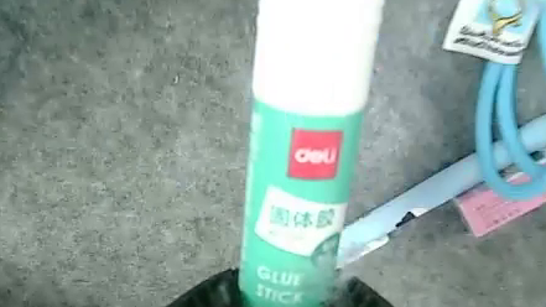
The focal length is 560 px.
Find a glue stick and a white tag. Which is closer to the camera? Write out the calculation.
Glue stick: at (320, 10), depth: about 9.4 cm
White tag: at (493, 22), depth: about 20.7 cm
Comparison: 9.4 < 20.7
Closer to the camera: glue stick
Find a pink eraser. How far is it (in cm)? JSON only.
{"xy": [484, 211], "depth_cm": 22.6}
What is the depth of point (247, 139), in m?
0.227
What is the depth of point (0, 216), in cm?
23.8
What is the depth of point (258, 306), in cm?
12.3
